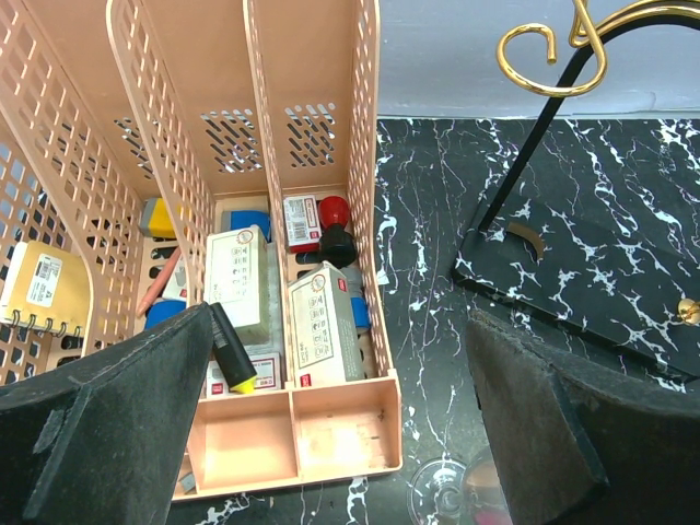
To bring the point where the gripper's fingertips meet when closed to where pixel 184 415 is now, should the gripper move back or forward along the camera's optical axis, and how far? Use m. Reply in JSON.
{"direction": "back", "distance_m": 0.025}

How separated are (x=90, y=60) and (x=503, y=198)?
15.42 inches

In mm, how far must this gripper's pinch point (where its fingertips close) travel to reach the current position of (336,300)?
241

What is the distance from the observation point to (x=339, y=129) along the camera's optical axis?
0.44 metres

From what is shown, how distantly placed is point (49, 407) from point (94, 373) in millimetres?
19

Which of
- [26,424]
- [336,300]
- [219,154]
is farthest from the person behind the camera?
[219,154]

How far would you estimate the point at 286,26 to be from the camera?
13.27 inches

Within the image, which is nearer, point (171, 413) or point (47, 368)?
point (171, 413)

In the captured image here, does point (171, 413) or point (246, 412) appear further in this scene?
point (246, 412)

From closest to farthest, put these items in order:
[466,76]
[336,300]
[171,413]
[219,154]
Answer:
[171,413]
[336,300]
[219,154]
[466,76]

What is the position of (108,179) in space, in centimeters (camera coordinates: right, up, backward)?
(-22.4, 8.2, -40.8)

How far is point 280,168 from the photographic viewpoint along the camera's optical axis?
47.7cm

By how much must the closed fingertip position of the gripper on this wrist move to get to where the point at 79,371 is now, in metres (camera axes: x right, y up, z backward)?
(-0.053, -0.003, 0.061)

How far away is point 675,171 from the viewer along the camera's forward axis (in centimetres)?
56.2

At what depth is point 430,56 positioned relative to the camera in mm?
555

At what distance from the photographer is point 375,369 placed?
401 mm

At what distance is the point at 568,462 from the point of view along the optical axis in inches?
3.18

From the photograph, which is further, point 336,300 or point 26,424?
point 336,300

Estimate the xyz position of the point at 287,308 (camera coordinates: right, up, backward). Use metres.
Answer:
(-0.049, -0.039, -0.384)

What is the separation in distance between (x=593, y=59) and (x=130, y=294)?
0.65 meters

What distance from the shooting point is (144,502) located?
100 millimetres

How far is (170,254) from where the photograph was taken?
0.47m

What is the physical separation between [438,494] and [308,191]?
344mm

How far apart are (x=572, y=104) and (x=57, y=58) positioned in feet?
2.06

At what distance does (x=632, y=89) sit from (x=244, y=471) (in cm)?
70.7

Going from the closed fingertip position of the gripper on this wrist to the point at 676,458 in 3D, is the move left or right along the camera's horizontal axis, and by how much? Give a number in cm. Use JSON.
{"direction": "right", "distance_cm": 4.5}

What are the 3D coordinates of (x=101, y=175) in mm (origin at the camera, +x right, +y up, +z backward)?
(-223, 83, -394)
